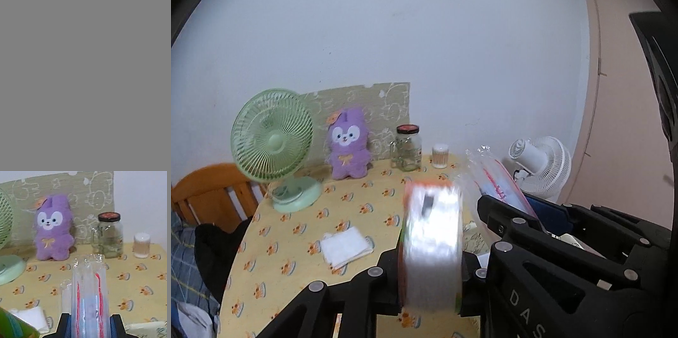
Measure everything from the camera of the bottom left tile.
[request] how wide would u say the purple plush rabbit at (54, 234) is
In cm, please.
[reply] 12.4cm.
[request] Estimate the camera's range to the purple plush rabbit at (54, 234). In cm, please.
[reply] 60.5cm.
